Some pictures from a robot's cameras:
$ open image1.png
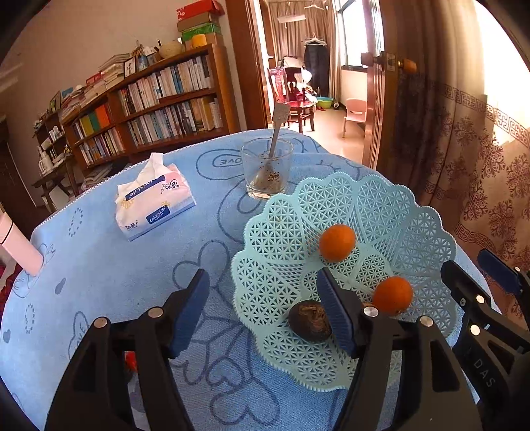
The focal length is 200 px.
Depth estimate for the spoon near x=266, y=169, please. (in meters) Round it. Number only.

0.26

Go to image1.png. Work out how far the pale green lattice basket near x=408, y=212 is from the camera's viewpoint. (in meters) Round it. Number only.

0.18

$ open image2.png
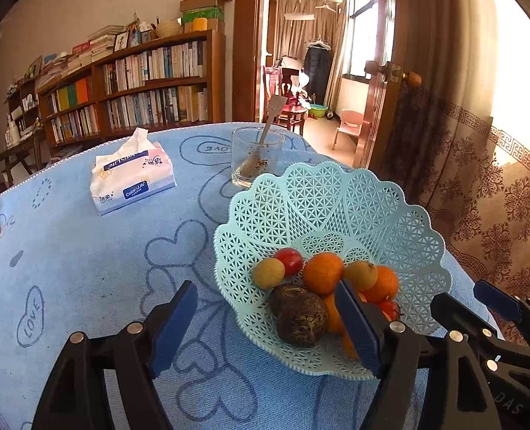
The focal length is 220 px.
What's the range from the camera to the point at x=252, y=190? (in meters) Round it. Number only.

0.22

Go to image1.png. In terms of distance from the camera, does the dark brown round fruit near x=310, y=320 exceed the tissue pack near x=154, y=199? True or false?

False

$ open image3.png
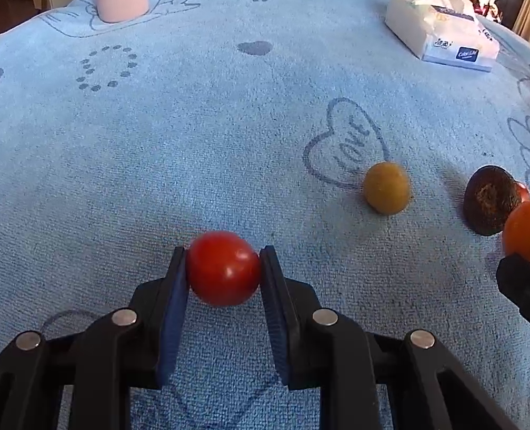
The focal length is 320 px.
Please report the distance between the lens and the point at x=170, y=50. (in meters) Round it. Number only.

0.23

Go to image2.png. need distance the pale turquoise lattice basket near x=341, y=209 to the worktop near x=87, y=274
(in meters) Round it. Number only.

0.30

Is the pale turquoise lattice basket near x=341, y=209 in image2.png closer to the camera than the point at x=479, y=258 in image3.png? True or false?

False

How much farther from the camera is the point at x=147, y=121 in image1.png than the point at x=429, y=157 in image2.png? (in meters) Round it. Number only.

0.42

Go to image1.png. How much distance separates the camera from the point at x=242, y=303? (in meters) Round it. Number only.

0.15

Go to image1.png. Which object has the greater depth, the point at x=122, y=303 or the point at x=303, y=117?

point at x=303, y=117

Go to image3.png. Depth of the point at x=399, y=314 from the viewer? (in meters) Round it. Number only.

0.14

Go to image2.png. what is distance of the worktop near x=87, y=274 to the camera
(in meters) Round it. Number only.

0.18

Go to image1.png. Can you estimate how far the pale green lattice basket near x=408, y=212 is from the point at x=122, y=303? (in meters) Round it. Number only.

0.35

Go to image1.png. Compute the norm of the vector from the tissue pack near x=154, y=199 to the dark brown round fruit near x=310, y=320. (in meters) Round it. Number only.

0.26

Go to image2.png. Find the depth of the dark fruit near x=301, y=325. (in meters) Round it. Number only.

0.13

